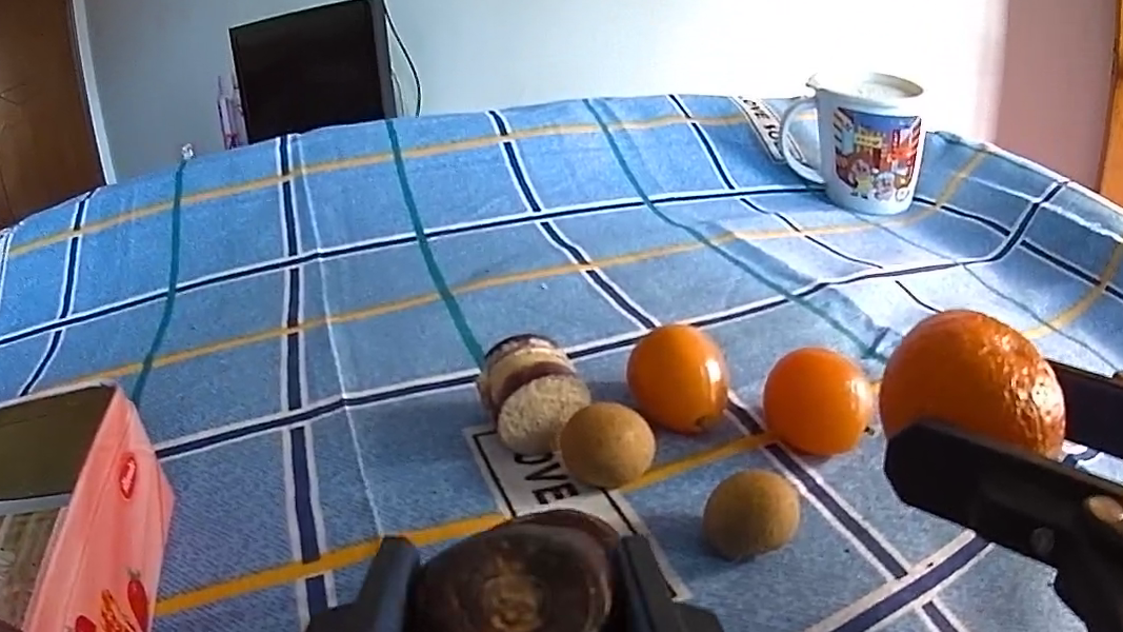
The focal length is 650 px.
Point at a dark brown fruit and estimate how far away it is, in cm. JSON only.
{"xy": [517, 619], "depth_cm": 9.8}
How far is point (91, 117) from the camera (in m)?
3.275
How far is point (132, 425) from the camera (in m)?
0.178
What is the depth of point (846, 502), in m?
0.182
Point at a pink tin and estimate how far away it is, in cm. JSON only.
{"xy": [101, 546], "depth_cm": 14.0}
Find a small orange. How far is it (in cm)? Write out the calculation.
Position in the image: (677, 375)
Opposite edges: (654, 331), (704, 431)
Span in pixels = √((704 − 654)² + (431 − 331)²) = 112 px
Real span ≈ 3.8 cm
Distance from the camera = focal length × real span ÷ span in pixels = 650 × 3.8 ÷ 112 = 22.1 cm
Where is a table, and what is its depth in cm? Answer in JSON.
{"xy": [848, 261], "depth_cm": 33.2}
